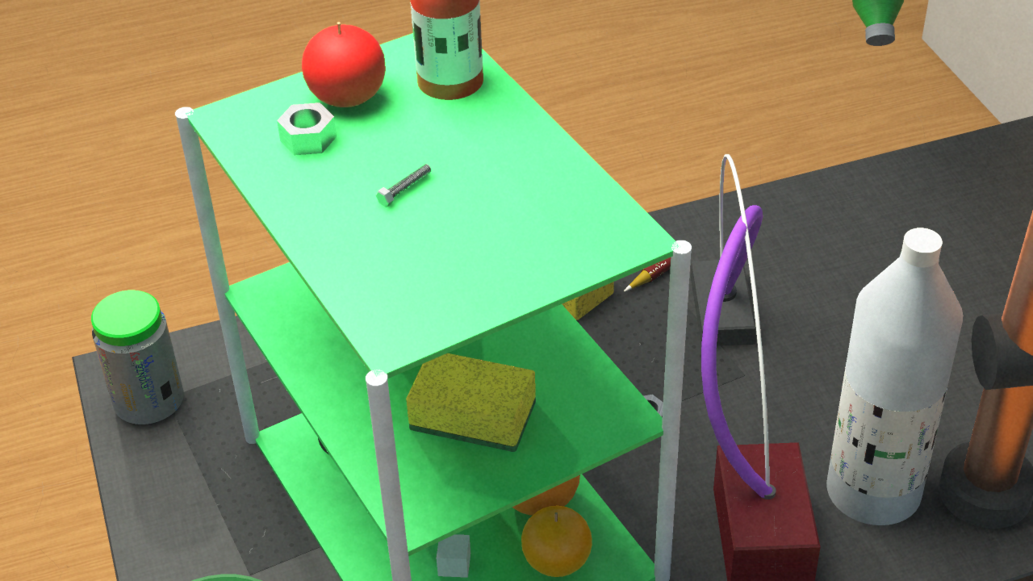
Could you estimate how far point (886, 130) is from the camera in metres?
3.119

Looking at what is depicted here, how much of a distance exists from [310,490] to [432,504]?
11.70 inches

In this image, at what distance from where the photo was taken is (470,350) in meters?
1.367

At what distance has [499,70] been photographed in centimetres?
132.7

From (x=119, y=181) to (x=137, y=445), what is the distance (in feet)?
5.224

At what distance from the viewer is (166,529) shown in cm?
149.2

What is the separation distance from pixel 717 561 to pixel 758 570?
5.8cm

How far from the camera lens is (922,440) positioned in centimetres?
140.2

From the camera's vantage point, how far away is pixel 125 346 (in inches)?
59.47

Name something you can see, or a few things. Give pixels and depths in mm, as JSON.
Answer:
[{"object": "jar", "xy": [136, 357], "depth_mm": 1517}, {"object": "nut", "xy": [307, 128], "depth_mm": 1244}]

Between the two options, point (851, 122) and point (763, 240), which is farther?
point (851, 122)

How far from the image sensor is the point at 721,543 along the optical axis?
4.786 ft

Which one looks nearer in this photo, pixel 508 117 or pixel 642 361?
pixel 508 117

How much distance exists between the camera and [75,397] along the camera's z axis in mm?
2661

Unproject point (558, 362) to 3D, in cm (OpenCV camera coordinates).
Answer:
(3.6, 6.1, 135.4)

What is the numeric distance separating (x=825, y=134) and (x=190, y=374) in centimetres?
179.0

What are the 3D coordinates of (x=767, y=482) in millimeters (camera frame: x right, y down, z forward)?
(221, 169, 1410)

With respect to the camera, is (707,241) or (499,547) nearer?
(499,547)
